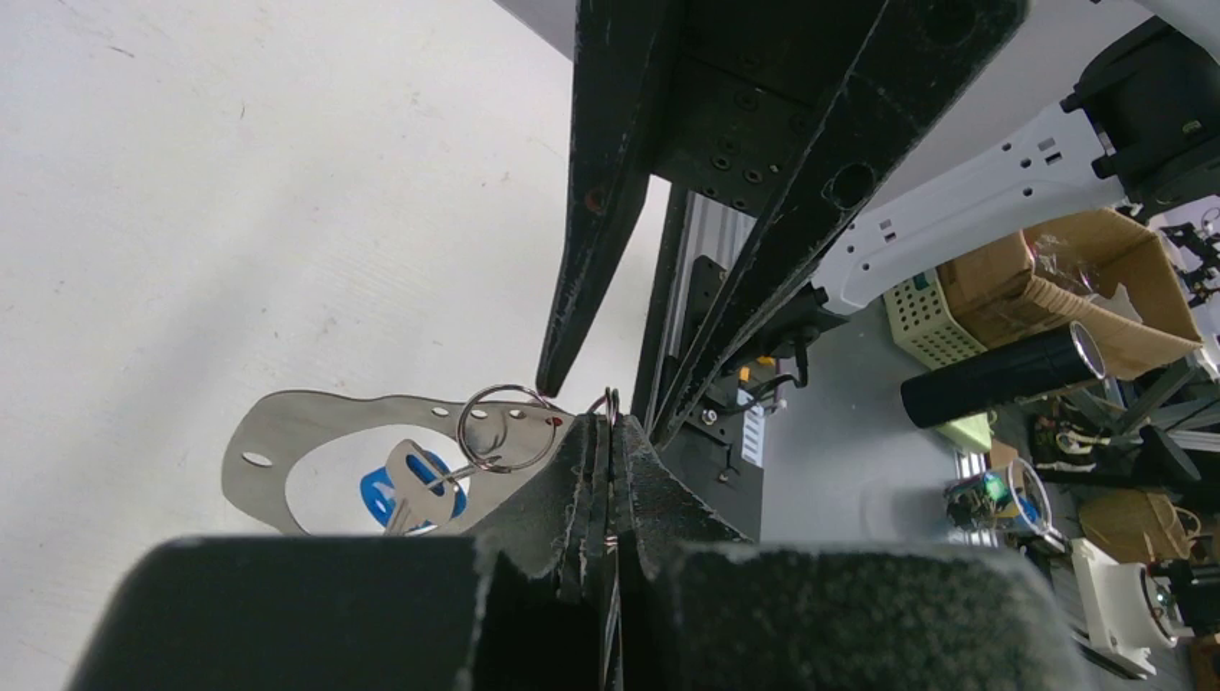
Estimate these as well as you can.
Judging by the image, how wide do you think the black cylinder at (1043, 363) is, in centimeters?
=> 6.5
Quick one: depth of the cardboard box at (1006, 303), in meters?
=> 0.743
